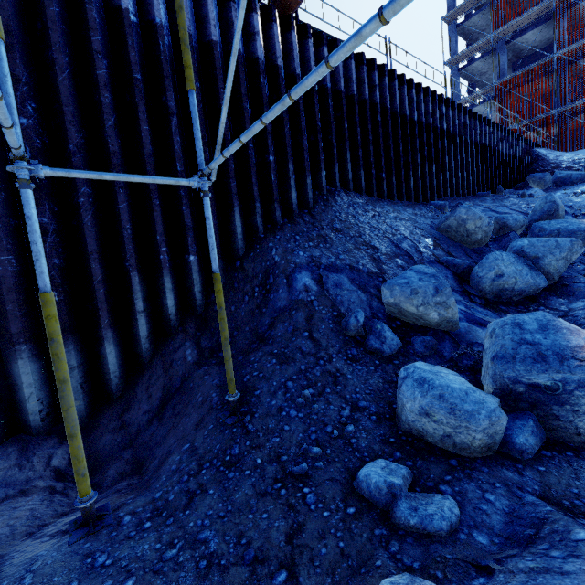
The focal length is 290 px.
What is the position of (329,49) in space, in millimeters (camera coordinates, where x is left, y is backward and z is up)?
(-950, -7504, 6226)

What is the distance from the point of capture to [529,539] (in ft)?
5.51

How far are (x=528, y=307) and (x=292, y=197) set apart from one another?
5.12 meters

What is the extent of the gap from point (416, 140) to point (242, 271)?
26.1 feet

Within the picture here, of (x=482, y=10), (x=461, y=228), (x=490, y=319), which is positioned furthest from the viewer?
(x=482, y=10)

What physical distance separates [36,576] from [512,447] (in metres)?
3.82

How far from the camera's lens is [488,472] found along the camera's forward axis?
7.50ft

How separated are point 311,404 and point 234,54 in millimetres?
3522

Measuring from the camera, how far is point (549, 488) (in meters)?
2.08

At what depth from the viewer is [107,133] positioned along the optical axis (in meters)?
4.52

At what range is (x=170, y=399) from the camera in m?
4.42

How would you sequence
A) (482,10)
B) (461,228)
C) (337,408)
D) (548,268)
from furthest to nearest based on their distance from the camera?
(482,10) > (461,228) > (548,268) > (337,408)

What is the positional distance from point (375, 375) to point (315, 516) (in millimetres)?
1897

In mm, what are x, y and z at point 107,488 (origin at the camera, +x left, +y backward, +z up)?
(2252, -3559, -2385)

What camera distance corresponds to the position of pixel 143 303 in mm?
4887

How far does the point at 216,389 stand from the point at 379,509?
257cm

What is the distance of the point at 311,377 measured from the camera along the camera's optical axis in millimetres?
3771

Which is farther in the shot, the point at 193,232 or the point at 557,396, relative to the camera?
the point at 193,232

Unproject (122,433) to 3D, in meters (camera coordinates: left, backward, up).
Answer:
(2.46, -4.24, -2.05)

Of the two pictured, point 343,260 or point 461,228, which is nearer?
point 343,260

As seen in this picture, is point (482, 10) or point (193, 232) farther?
point (482, 10)

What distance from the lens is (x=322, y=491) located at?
242 centimetres

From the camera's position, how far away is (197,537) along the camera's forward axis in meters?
2.25
